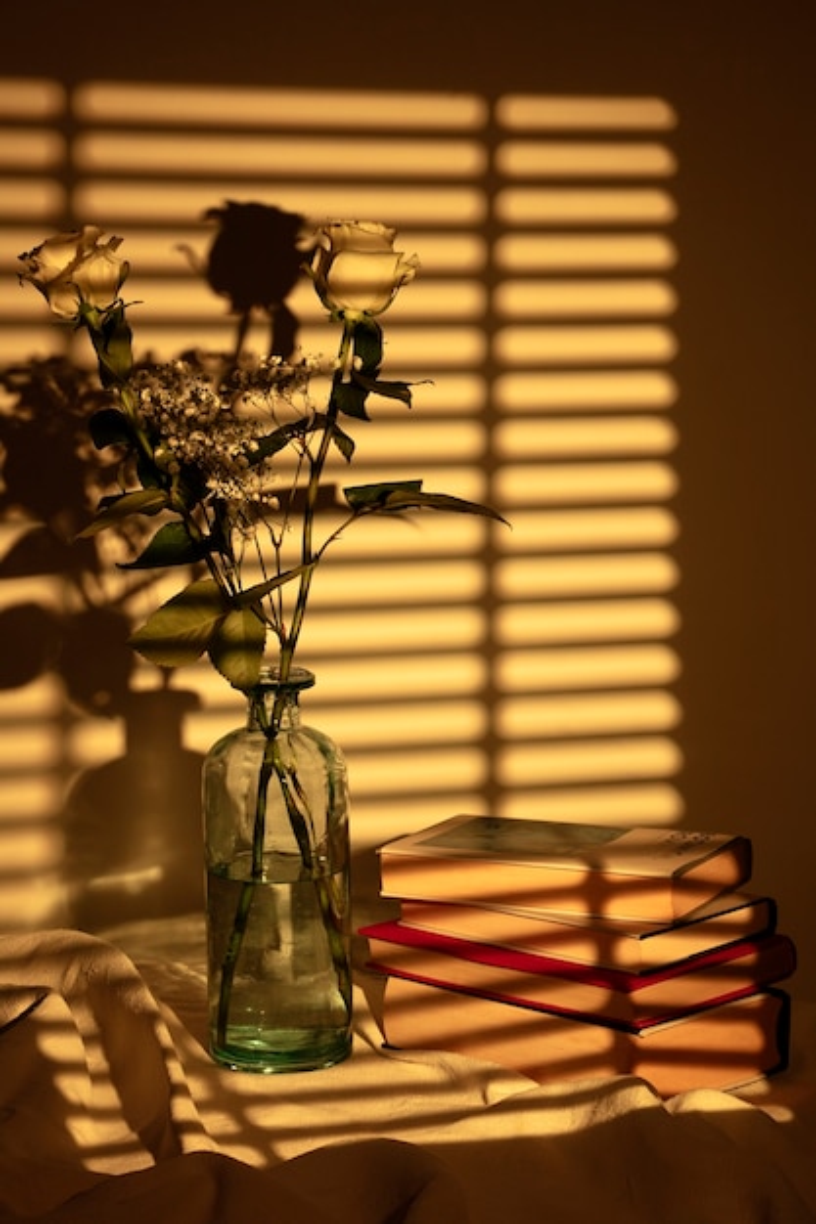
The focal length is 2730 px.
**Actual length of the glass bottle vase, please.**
about 0.22 m

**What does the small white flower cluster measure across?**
about 0.09 m

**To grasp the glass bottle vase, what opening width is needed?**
about 0.08 m

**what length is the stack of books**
about 0.24 m

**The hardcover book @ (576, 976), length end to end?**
about 0.23 m

